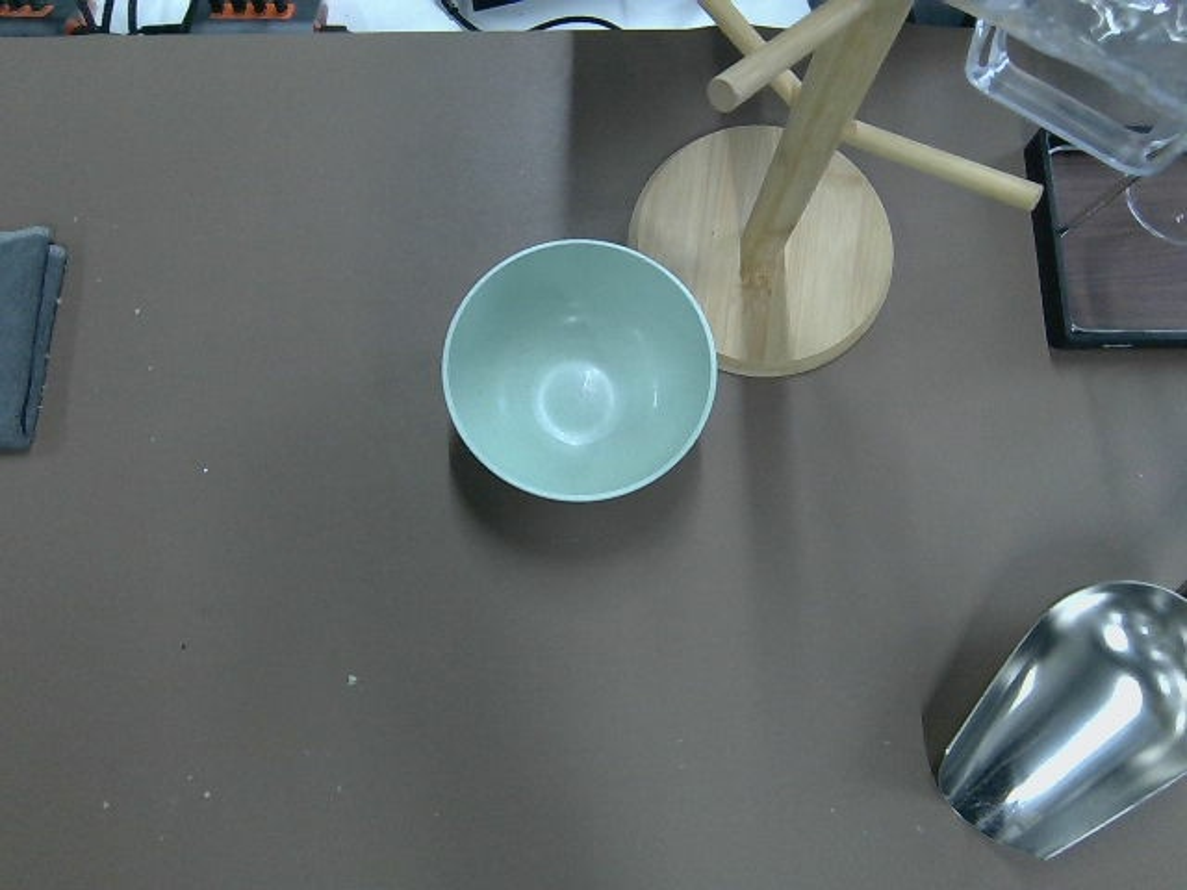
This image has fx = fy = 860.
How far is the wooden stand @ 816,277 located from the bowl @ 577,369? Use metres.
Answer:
~0.145 metres.
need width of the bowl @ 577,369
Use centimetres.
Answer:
~13.5 centimetres.
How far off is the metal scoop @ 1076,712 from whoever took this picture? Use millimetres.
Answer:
~427 millimetres.
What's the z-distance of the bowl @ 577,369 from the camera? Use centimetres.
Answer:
~46.8 centimetres.
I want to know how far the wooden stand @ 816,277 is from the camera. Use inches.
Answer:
~19.0 inches.
